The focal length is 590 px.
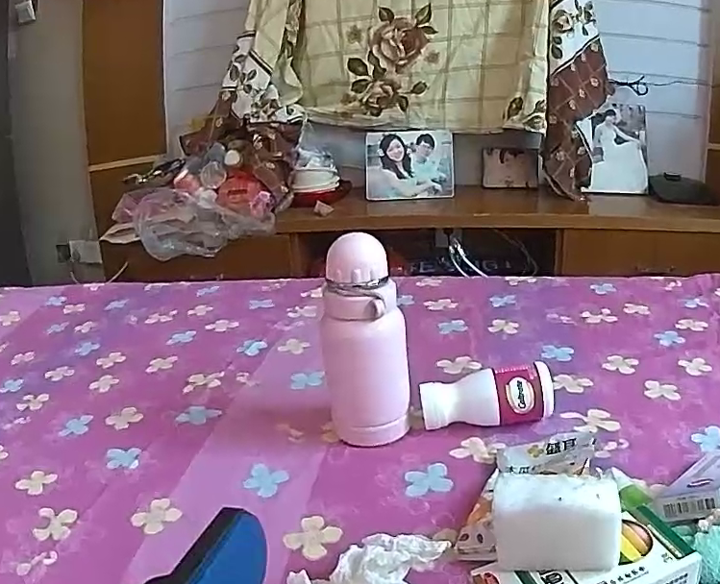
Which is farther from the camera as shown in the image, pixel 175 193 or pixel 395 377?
pixel 175 193

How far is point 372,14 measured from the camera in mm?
1578

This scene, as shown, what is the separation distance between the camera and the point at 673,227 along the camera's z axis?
1421mm

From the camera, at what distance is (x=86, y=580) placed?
34.9cm

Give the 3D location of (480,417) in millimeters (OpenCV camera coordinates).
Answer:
(98, 104, 475)

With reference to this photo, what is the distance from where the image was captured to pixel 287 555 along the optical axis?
365 millimetres

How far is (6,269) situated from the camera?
177.4 cm

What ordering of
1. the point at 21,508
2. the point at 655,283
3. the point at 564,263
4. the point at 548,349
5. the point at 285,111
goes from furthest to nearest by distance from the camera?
the point at 285,111, the point at 564,263, the point at 655,283, the point at 548,349, the point at 21,508

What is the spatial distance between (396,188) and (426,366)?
3.752ft

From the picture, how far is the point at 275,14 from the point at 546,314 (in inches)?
50.01

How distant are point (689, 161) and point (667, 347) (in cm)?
135.2

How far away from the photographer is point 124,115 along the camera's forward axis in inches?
74.56

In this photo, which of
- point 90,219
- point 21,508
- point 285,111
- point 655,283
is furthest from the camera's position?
point 90,219

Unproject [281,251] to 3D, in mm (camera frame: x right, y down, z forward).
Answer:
(-214, -109, 1576)

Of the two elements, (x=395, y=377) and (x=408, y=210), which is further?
(x=408, y=210)

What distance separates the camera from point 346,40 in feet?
5.318

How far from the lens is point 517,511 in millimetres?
238

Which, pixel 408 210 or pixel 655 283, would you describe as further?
pixel 408 210

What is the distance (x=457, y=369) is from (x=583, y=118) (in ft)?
3.990

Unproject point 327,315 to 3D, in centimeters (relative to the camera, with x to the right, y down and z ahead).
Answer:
(-2.6, 1.8, 46.0)

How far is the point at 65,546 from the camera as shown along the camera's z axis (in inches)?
15.11

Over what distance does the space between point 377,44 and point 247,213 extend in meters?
0.604

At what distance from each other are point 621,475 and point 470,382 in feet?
0.497
